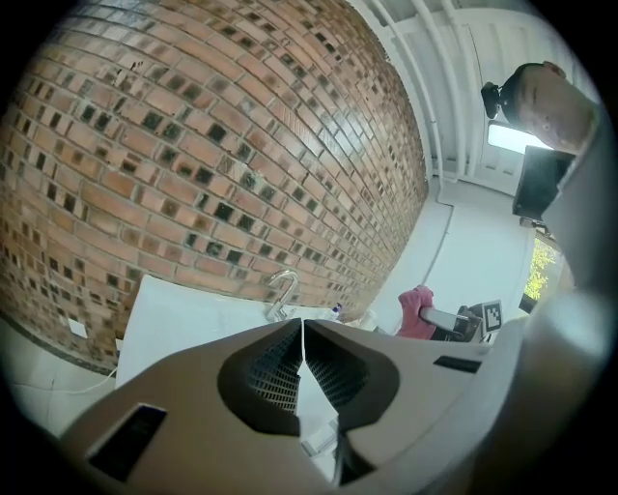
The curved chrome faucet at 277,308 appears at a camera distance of 0.589 meters.
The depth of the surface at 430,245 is 1.411 meters.
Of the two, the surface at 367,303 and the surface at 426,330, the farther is the surface at 367,303.
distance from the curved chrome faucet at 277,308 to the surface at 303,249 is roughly 0.283 meters
